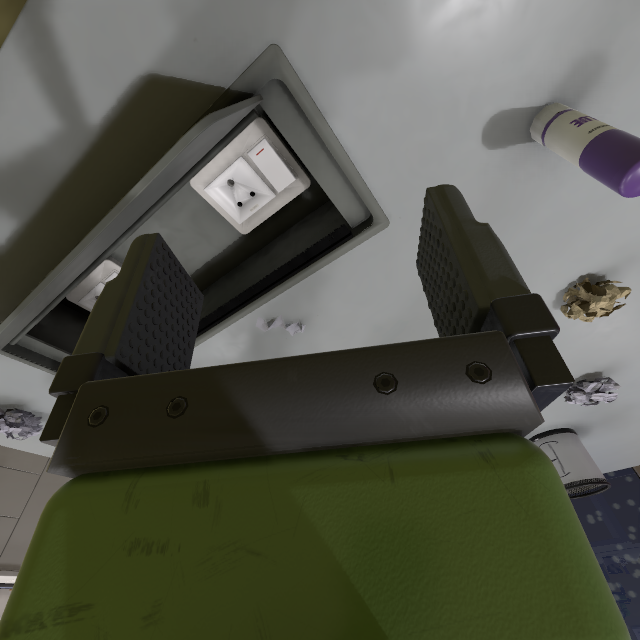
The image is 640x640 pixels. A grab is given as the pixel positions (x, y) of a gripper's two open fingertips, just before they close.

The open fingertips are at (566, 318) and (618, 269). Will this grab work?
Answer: Yes

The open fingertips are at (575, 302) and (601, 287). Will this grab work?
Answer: No

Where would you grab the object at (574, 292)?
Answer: [[558, 319], [622, 266]]

